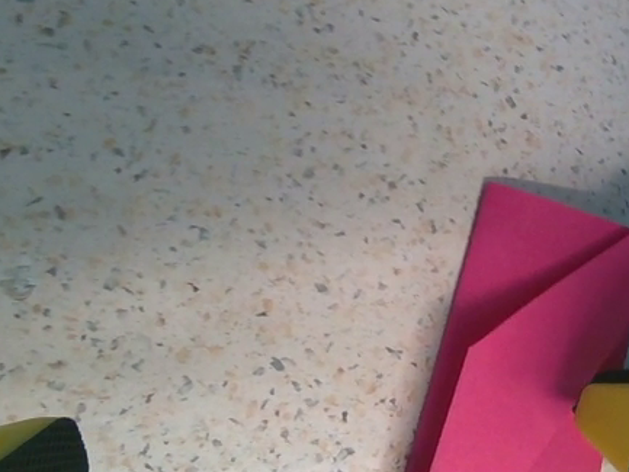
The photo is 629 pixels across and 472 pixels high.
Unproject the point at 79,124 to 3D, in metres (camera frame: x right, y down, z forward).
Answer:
(-0.060, -0.029, 0.149)

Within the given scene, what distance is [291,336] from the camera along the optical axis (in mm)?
172

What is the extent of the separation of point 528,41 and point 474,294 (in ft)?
0.31

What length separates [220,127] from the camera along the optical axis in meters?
0.16

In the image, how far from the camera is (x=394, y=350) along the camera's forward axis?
186 mm

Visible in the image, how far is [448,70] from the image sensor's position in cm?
19.1

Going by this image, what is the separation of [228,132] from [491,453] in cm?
13.4

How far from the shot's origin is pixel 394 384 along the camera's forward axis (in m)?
0.19

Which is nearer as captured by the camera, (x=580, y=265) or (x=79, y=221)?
(x=79, y=221)

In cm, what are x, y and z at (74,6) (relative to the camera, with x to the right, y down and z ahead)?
(-6.1, -5.9, 14.8)

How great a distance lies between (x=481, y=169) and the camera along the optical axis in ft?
0.65

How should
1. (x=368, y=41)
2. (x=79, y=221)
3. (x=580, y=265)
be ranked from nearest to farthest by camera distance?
(x=79, y=221)
(x=368, y=41)
(x=580, y=265)

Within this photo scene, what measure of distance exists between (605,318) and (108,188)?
0.17 metres

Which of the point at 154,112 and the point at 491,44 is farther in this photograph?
the point at 491,44

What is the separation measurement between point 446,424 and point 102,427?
0.10 metres

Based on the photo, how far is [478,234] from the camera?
196mm

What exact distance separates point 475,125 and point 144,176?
0.369ft

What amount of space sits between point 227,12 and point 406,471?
0.510 feet

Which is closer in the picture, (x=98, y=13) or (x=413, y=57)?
(x=98, y=13)

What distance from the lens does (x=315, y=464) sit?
176 mm

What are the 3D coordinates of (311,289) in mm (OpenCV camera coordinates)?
(-1, 16, 174)

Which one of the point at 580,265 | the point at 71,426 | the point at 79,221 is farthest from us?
the point at 580,265

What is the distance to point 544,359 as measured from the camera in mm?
188
